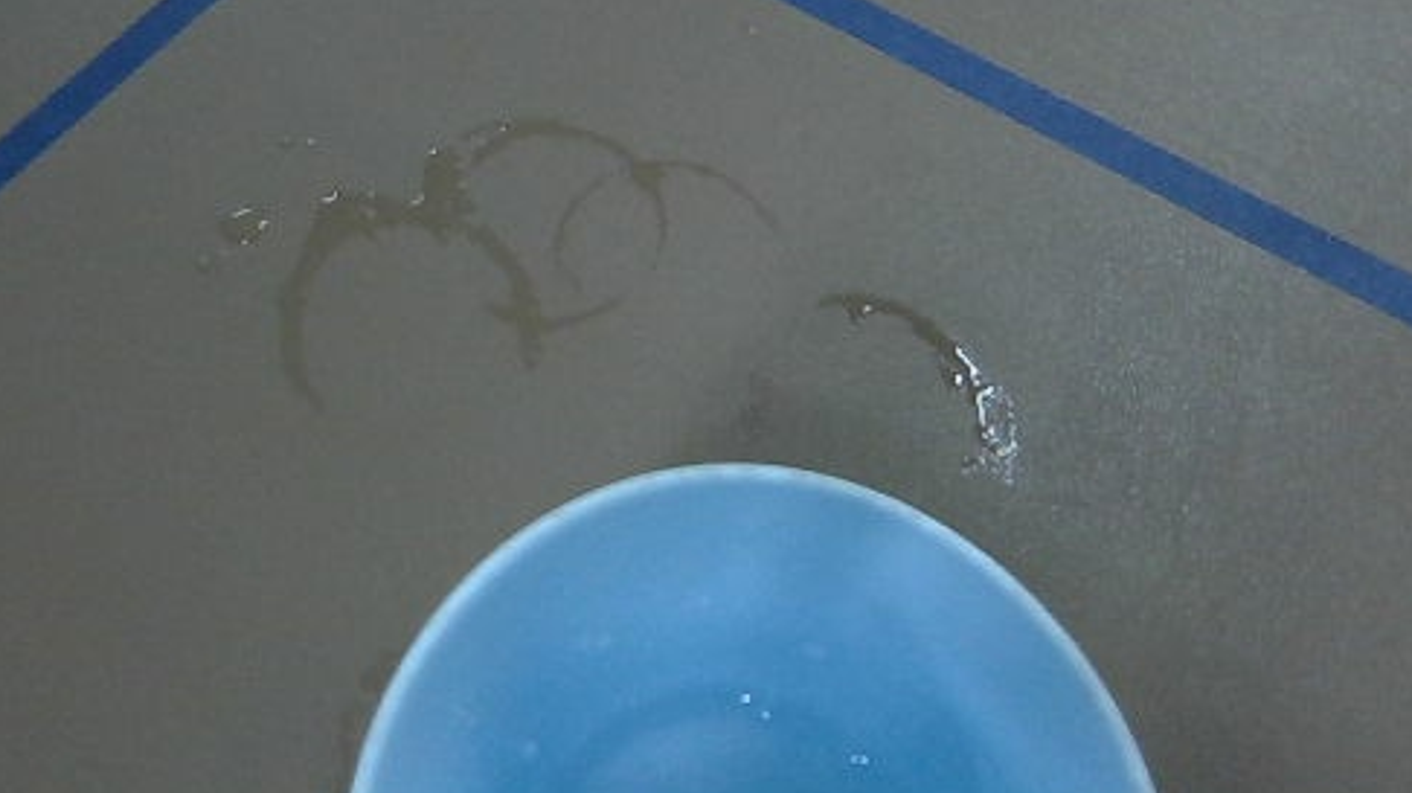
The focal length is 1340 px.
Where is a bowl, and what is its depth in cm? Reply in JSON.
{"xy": [733, 689], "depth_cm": 19.3}
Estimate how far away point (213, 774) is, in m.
0.210
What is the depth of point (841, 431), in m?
0.235
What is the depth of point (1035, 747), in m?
0.144
